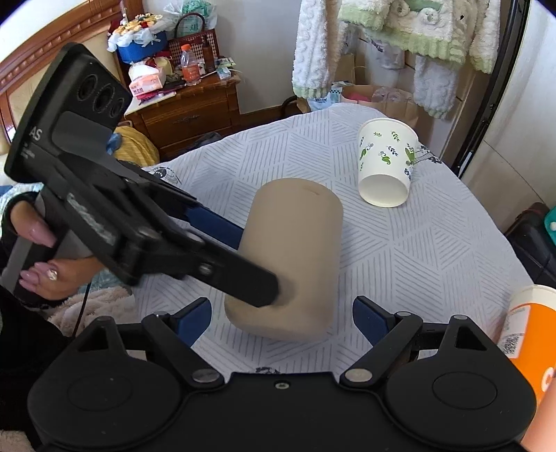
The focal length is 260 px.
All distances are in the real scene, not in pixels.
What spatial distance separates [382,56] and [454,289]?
3.780 ft

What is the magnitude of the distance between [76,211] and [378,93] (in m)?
1.06

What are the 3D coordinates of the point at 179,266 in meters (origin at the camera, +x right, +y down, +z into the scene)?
(-0.039, 0.009, 0.095)

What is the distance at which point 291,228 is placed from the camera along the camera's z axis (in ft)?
0.45

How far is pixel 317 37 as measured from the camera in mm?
611

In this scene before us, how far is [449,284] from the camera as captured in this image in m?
0.21

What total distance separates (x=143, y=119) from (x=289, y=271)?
99.5 centimetres

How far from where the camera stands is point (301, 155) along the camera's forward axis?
30.5 cm

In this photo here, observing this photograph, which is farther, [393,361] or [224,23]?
[224,23]

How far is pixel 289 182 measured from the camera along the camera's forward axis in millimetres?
153

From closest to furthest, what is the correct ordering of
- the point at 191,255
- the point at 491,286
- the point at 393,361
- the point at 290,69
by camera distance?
the point at 393,361 → the point at 191,255 → the point at 491,286 → the point at 290,69

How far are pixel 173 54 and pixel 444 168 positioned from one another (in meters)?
1.07

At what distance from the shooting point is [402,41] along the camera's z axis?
423 mm

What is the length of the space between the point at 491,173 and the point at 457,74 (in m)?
0.36

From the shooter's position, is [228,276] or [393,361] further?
[228,276]

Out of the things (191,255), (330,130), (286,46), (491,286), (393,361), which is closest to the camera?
(393,361)

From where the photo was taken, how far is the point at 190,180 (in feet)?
0.95

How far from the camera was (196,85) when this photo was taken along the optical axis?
0.81 m

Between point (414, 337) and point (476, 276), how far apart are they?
20.6 centimetres

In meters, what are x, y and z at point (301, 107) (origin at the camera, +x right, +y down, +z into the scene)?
(0.111, -0.727, 1.263)

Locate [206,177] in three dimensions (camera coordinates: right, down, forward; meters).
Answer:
(-0.087, -0.077, 0.292)

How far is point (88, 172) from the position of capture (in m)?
0.10

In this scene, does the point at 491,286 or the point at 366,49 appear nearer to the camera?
the point at 491,286
